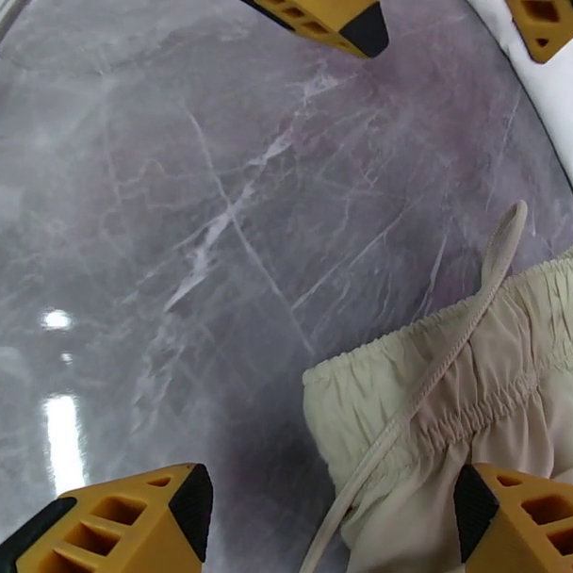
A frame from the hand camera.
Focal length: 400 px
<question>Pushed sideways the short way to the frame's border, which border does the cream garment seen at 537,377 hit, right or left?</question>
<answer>right</answer>
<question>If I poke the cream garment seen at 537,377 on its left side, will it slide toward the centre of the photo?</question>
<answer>no</answer>
